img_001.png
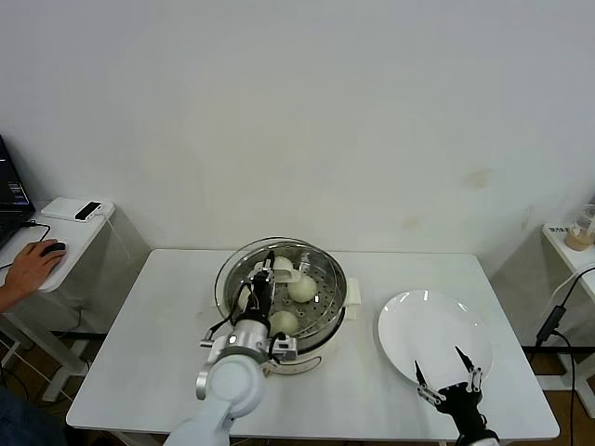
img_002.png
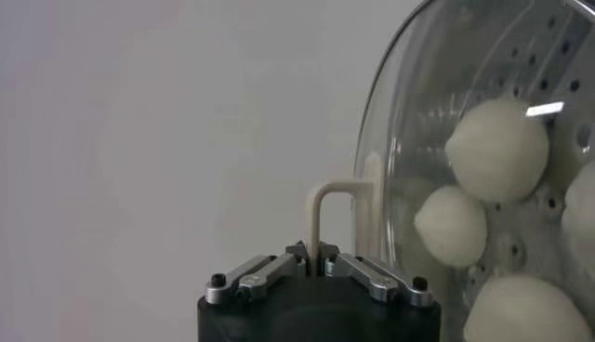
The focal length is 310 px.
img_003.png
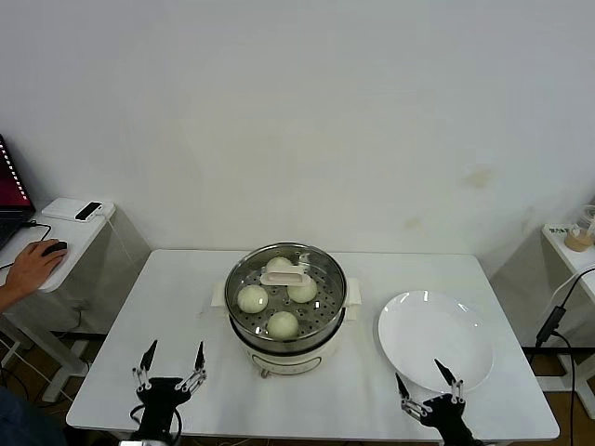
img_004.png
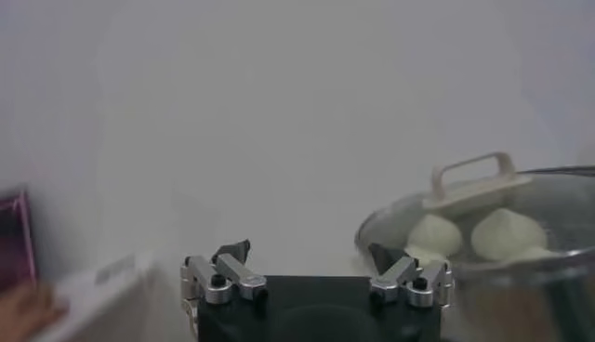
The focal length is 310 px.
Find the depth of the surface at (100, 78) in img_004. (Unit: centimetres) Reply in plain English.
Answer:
The estimated depth of the surface at (100, 78) in img_004 from the camera is 69.4 centimeters.
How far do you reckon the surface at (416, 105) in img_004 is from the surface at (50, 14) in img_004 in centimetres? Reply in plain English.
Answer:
Between the surface at (416, 105) in img_004 and the surface at (50, 14) in img_004, the distance is 84.0 centimeters.
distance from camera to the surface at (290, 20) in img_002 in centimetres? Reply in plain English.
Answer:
Along the camera's viewing axis, the surface at (290, 20) in img_002 is 50.2 centimeters out.
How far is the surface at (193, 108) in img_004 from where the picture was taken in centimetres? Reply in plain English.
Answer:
The distance from the camera to the surface at (193, 108) in img_004 comes out to 68.6 centimeters.
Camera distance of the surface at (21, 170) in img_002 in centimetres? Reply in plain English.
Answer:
Measured from the camera, the surface at (21, 170) in img_002 is 51.0 centimeters away.
